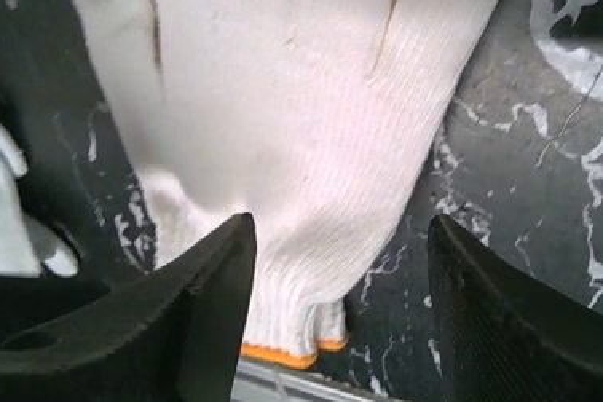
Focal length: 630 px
> Operator question: is the glove at pixel (303, 77) to the gripper's left in this view? Format: JSON
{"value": true}
> Does the TCP fall short of the glove at pixel (303, 77) after 0.03 m along its heading? Format: JSON
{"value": true}
